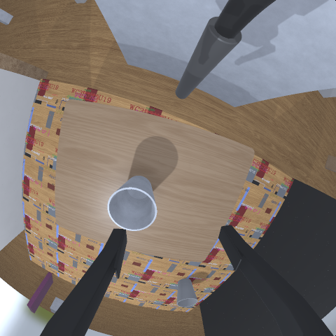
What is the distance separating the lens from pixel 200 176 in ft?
1.145

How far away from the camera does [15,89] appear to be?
0.278 meters

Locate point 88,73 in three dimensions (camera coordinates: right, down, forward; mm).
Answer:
(-554, -682, 862)

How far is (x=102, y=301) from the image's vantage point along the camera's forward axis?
148.9 centimetres

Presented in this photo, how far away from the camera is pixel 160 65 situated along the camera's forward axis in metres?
0.766

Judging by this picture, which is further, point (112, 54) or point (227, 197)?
point (112, 54)

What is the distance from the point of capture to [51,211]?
0.349m

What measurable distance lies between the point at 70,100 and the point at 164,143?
0.796 ft

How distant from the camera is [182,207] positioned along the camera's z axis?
36.5 cm

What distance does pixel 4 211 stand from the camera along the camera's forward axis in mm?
367

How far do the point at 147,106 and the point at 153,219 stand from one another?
0.730 feet

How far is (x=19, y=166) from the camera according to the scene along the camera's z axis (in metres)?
0.431

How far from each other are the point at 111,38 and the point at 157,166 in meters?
1.127

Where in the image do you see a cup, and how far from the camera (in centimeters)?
[133, 204], 32.3 centimeters

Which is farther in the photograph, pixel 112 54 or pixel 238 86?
pixel 112 54

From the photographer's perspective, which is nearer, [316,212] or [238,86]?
[316,212]

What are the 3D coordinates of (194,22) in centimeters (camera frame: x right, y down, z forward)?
(9.8, -44.6, 32.8)

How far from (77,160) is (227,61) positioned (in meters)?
0.633
